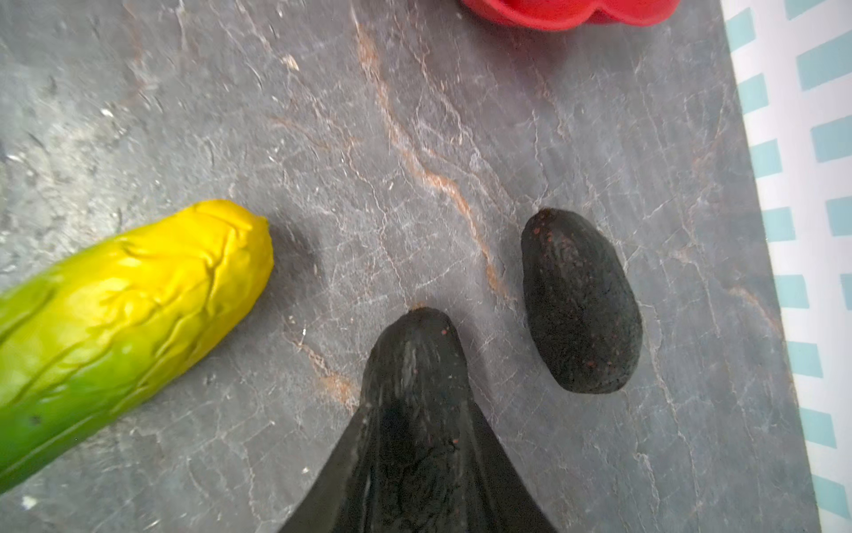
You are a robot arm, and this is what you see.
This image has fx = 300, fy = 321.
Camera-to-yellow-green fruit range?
8.3 centimeters
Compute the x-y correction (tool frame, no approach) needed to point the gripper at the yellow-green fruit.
left 8.4 centimeters, up 3.5 centimeters
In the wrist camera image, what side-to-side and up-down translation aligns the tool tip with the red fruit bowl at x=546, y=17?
right 6.3 centimeters, up 11.8 centimeters
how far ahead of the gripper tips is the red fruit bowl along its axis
11.1 centimeters
